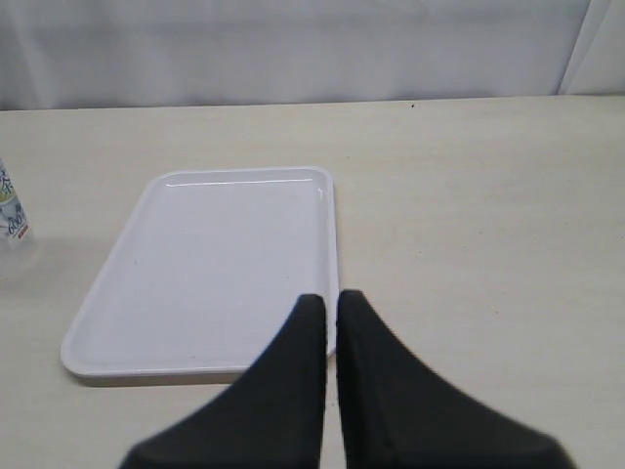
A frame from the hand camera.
Prompt: Which is more close to camera, pixel (499, 17) or the tray located at (196, 275)?
Response: the tray located at (196, 275)

Prompt: For my depth test, please say which of pixel (134, 126) and pixel (211, 283) is the farther object.
Response: pixel (134, 126)

Prompt: Measure how far pixel (211, 283) and the tray located at (196, 275) are from each other. Measure in cm.
Response: approximately 1.9 cm

Prompt: Tell me the distance between the camera and pixel (132, 75). Measure in cm.
Response: approximately 71.3 cm

Prompt: Judging by depth only, is pixel (412, 133) nearer to the viewer than pixel (151, 379)? Yes or no?
Response: no

